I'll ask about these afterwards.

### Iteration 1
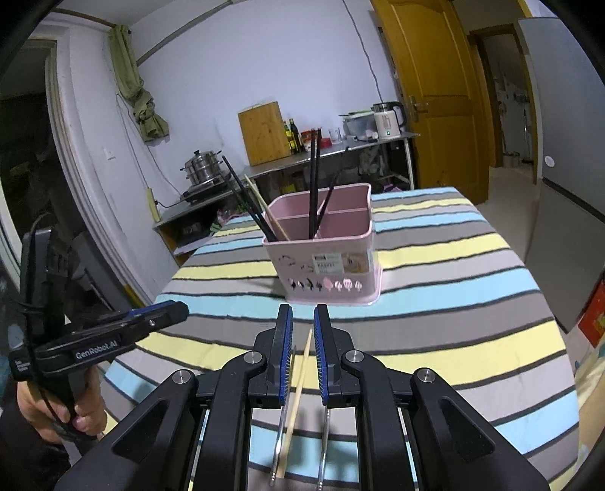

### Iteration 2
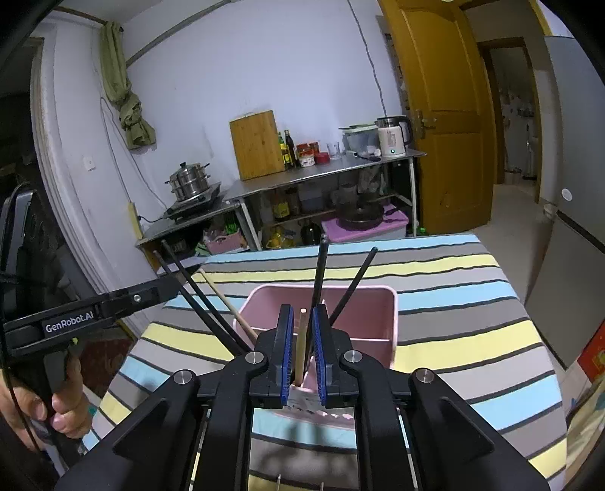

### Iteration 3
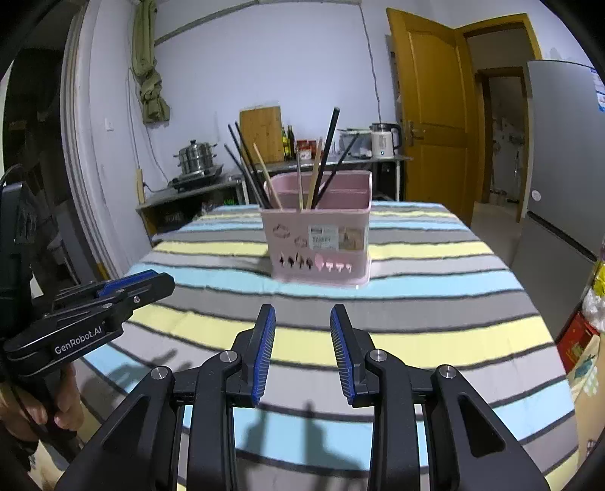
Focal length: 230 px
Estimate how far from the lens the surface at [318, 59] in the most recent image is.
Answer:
52.3 inches.
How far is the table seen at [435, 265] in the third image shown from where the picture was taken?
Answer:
12.6 inches.
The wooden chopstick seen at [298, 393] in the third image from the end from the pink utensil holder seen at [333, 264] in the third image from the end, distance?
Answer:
6.4 inches.
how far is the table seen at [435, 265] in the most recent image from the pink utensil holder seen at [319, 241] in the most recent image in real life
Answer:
7.4 inches.
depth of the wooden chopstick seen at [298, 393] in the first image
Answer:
9.0 inches.
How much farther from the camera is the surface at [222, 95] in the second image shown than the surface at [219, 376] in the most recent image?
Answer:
47.1 inches.
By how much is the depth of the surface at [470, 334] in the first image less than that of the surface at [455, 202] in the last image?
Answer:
57.1 inches.
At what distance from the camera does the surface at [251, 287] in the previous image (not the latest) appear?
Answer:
19.2 inches.
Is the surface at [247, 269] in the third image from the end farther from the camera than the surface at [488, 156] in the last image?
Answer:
No.
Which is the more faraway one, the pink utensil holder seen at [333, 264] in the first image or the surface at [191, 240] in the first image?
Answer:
The surface at [191, 240] in the first image.
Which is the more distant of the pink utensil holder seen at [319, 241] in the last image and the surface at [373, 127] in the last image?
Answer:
The surface at [373, 127] in the last image.
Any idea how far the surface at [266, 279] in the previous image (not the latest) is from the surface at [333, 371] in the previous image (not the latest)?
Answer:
17.4 inches.
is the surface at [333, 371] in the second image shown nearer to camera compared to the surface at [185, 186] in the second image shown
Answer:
Yes.
